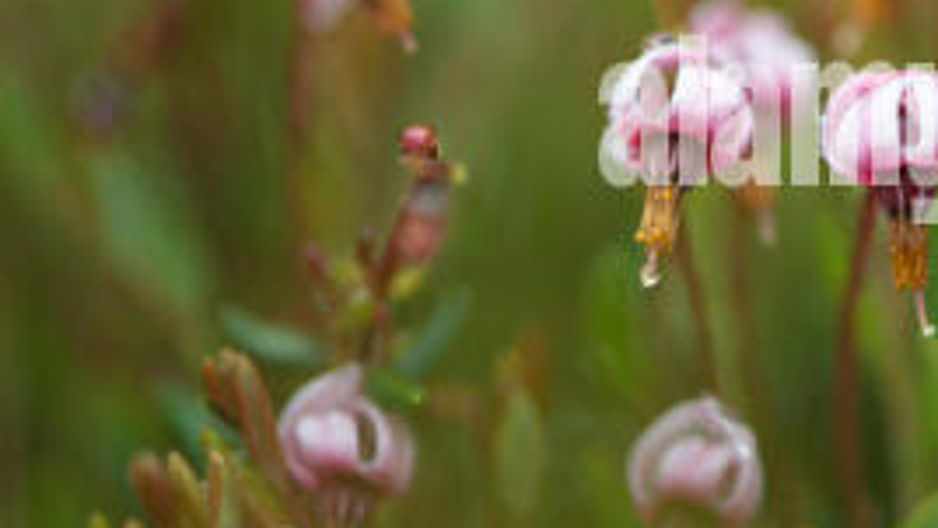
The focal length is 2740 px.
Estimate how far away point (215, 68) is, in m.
0.157
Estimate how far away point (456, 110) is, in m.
0.159
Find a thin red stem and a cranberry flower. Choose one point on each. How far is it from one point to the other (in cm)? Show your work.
Thin red stem: pixel (852, 379), depth: about 12.2 cm
Cranberry flower: pixel (901, 155), depth: about 10.9 cm
Gap in the image plane: about 1.0 cm
Depth gap = 12.2 - 10.9 = 1.3 cm
Total distance = sqrt(gap in the image plane^2 + depth gap^2) = sqrt(1.0^2 + 1.3^2) = 1.6 cm
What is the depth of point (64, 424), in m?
0.144
